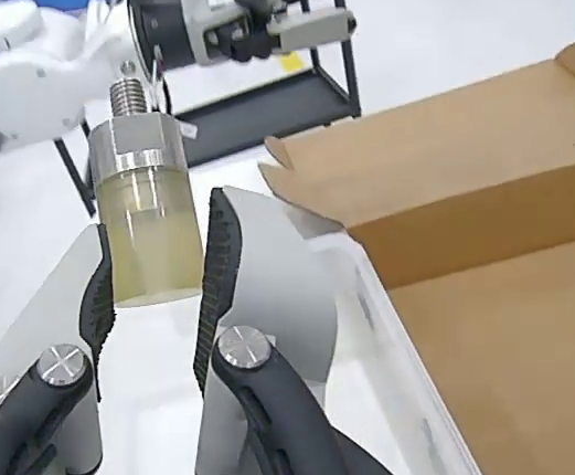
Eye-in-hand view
In the real scene, the point at (376, 350) and the point at (226, 447) are separated by 10.9 inches, point to point.
The camera is separated from the point at (132, 35) by 14.6 inches.
Measured from the camera, the point at (57, 313) is 3.7 inches away.
Between the point at (226, 447) and the point at (444, 233), the object deeper in the scene is the point at (444, 233).
From where the picture was taken, the point at (376, 350) is about 14.3 inches away.
